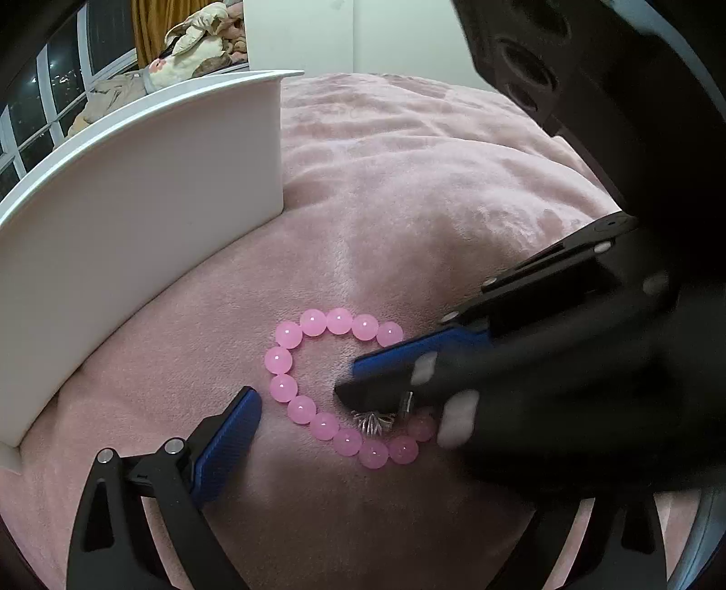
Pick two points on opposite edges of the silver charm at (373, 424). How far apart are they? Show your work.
Physical size ~ 1.4 cm
Edge pixels: (355, 424), (393, 424)
Apparent size = 393 - 355 = 38 px
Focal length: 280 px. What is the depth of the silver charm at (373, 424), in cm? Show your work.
Distance = focal length * physical size / apparent size = 280 * 1.4 / 38 = 10.3 cm
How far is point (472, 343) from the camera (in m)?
0.083
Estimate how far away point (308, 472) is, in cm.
8.7
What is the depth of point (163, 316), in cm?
11.3
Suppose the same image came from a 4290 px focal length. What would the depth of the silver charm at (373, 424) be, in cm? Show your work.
Distance = focal length * physical size / apparent size = 4290 * 1.4 / 38 = 158.1 cm
